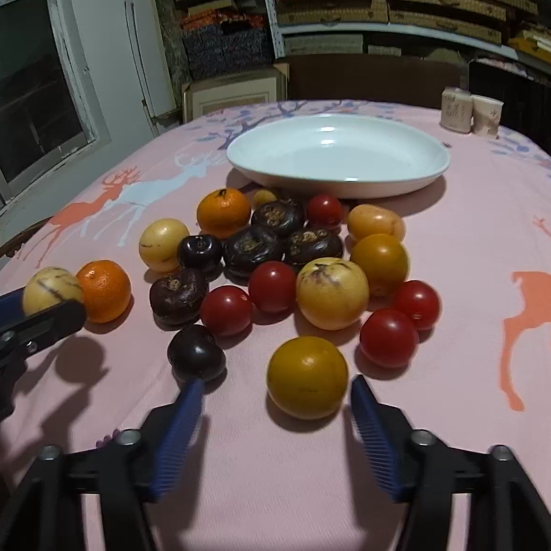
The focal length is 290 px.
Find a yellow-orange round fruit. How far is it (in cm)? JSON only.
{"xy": [306, 378], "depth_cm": 11.5}
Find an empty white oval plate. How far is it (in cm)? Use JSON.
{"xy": [339, 153], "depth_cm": 32.6}
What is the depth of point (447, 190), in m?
0.257
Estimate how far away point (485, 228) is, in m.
0.208
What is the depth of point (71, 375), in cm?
16.1
